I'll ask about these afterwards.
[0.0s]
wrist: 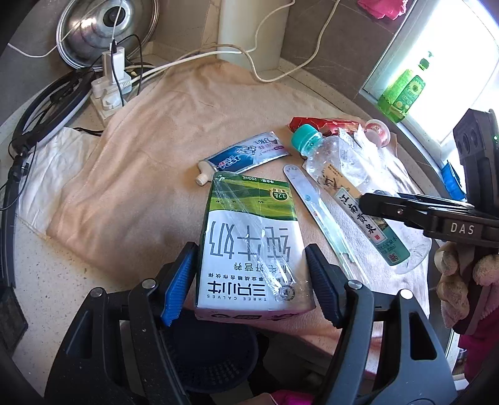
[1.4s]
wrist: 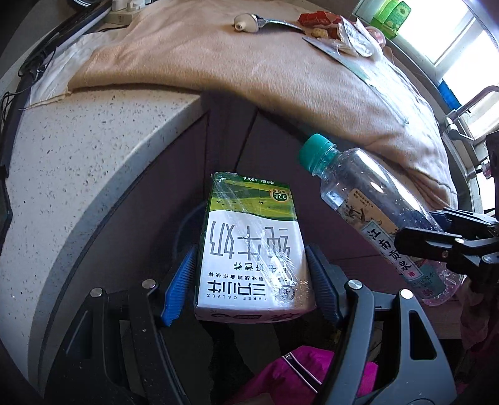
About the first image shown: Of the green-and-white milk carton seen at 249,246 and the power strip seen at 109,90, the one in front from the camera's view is the green-and-white milk carton.
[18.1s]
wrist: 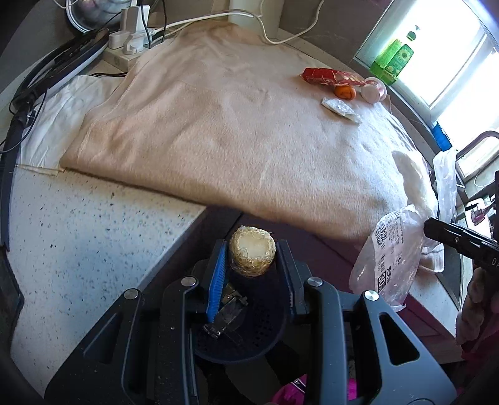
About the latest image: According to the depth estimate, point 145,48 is 205 mm from the camera.
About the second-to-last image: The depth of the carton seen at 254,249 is 98 mm.
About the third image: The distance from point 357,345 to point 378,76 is 720 mm.
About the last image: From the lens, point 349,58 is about 450 mm away.
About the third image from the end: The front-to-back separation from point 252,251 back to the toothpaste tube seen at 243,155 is 145 mm.
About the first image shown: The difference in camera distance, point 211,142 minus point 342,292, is 199 mm.
